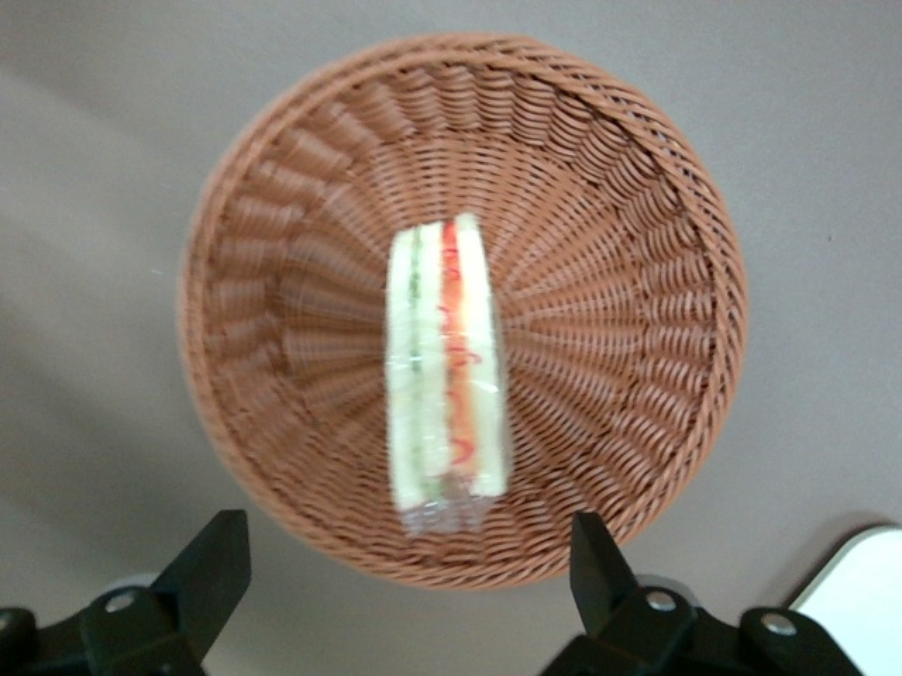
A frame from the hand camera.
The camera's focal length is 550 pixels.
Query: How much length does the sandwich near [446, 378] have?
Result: 0.154 m
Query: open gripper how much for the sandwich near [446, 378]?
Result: 0.052 m
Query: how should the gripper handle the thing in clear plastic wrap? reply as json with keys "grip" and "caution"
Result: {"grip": "close gently on the two long sides", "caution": "it looks soft, so don't squeeze hard or tear the wrap"}
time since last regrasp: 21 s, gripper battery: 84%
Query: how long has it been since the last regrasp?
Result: it's been 21 seconds since the last regrasp.
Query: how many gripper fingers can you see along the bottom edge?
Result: two
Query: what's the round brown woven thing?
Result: a wicker basket
